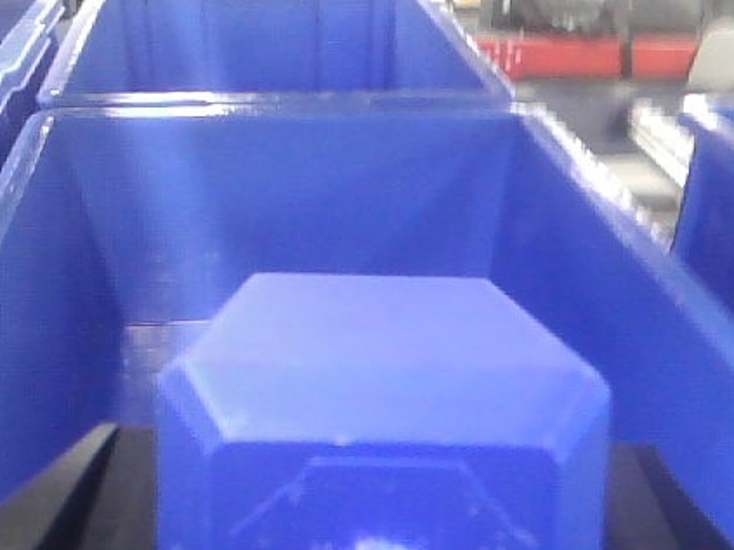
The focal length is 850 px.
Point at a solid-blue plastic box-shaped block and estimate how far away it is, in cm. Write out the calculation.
Pixel: (382, 445)
Edge pixels: (158, 514), (600, 522)
Apparent size = √((600 − 158)² + (522 − 514)²) = 442 px
Actual size ≈ 4.2 cm
Distance from the camera = focal length × actual size ÷ apparent size = 850 × 4.2 ÷ 442 = 8.1 cm
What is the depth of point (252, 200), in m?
0.61
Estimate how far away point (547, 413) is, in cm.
7.8
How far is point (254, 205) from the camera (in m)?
0.62
